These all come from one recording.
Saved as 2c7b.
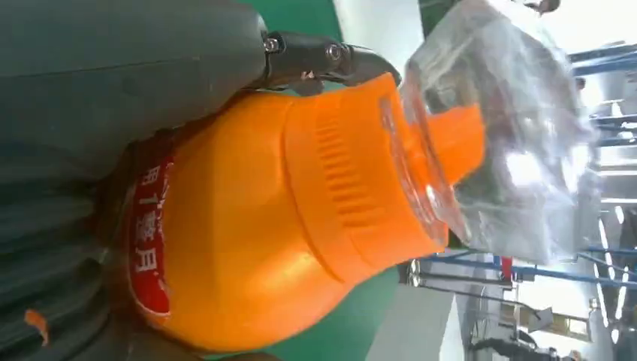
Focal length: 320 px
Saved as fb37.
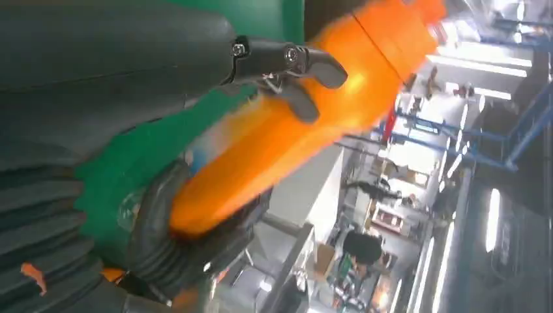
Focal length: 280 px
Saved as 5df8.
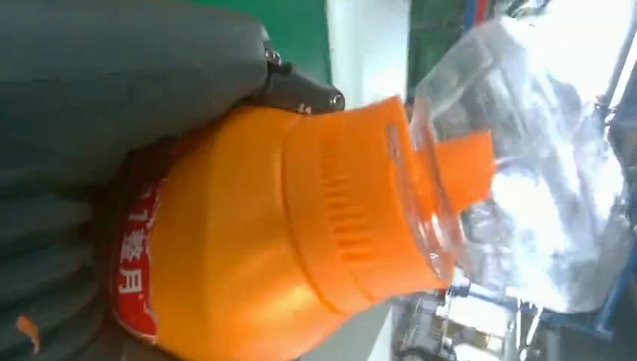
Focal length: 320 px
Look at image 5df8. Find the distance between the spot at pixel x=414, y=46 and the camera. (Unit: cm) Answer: 197.1 centimetres.
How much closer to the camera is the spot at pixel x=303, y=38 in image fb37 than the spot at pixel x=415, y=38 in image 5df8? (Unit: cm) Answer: 126.9 centimetres.
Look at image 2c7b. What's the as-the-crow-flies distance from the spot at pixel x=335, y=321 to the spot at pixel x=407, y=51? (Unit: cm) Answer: 73.5 centimetres.
